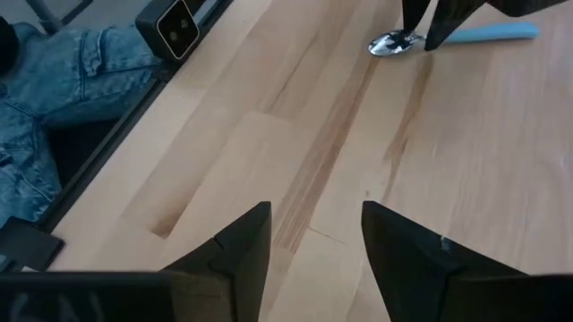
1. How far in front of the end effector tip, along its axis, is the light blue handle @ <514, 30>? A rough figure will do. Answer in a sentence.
The light blue handle @ <514, 30> lies ahead of the gripper tips, along the gripper axis, by 20 cm.
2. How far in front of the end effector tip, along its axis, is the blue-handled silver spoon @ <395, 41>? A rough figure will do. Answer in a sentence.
The blue-handled silver spoon @ <395, 41> lies ahead of the gripper tips, along the gripper axis, by 21 cm.
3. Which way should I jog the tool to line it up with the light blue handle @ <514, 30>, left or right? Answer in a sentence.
To bring the tool in line with the light blue handle @ <514, 30>, nudge it right.
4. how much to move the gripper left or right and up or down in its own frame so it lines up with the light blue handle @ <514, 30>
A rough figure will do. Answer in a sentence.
The in-plane displacement from the gripper axis to the light blue handle @ <514, 30> amounts to 20 cm right and 8 cm up.
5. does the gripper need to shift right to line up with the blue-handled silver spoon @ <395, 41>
Yes.
